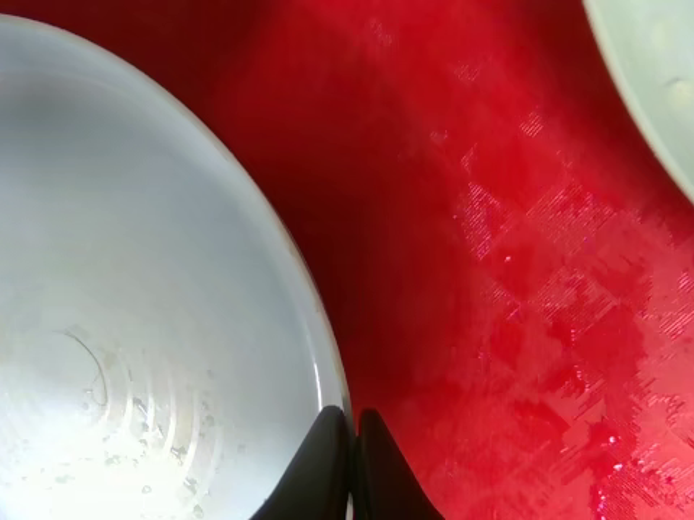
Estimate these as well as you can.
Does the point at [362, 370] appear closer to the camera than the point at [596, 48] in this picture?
nope
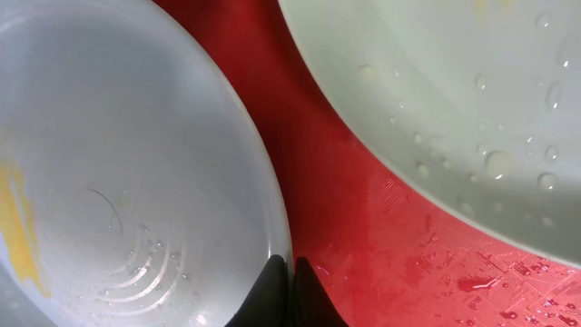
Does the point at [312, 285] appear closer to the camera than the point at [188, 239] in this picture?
yep
